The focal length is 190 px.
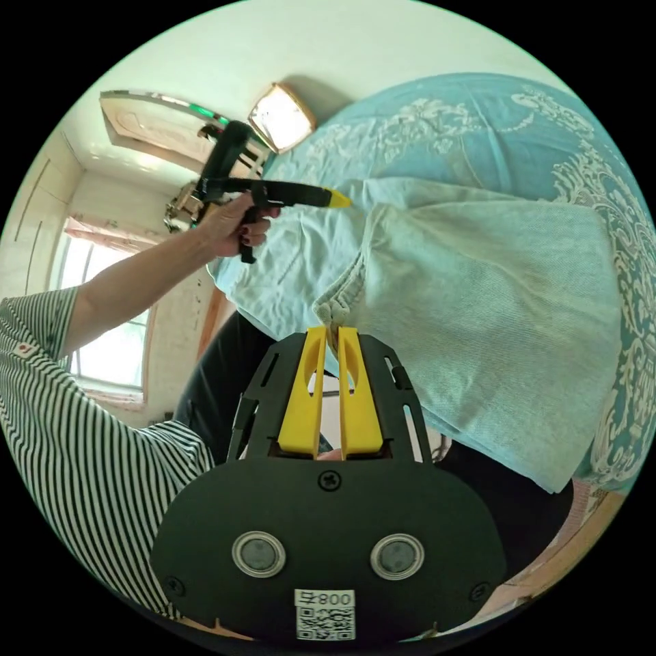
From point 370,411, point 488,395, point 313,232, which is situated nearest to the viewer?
point 370,411

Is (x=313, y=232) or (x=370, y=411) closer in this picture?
(x=370, y=411)

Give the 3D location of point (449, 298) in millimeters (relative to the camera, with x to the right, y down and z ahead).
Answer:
(139, -41, 196)

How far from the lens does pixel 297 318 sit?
1.230 ft

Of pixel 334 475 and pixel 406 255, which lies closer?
pixel 334 475

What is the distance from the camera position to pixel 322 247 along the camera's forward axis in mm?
371

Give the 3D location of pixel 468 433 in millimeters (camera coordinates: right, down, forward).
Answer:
(150, 108, 158)

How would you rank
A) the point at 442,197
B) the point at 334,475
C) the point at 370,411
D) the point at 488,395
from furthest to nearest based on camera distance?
the point at 442,197 > the point at 488,395 > the point at 370,411 > the point at 334,475

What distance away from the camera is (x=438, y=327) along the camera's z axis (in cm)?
19.8

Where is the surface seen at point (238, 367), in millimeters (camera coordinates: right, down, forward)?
(-220, 82, 427)

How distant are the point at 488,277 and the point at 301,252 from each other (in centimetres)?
36.5

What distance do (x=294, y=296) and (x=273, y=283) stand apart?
0.317ft

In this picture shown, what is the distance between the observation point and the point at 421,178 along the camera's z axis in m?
0.26

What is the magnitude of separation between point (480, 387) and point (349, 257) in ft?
0.91

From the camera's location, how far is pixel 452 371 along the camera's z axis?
17.8 cm

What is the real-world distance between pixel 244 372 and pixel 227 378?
43 mm

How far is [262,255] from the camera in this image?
52.9 cm

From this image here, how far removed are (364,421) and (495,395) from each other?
0.583 feet

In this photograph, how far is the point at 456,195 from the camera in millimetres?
203

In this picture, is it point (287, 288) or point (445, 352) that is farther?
point (287, 288)

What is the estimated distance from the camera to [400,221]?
240mm

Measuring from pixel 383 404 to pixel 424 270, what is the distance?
20.8 cm

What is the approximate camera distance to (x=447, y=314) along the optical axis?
19.4cm
